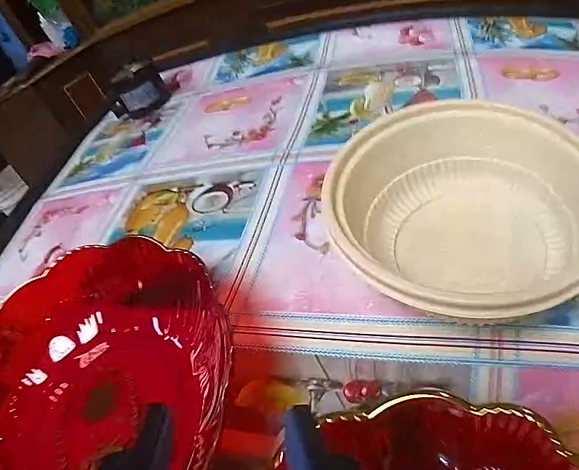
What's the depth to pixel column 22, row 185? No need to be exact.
Around 166 centimeters.
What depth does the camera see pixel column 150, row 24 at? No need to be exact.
Looks like 121 centimeters.
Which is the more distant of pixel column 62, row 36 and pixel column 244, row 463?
Pixel column 62, row 36.
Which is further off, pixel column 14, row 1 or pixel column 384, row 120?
Pixel column 14, row 1 is the more distant one.
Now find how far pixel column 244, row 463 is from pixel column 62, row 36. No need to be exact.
It comes to 151 centimeters.
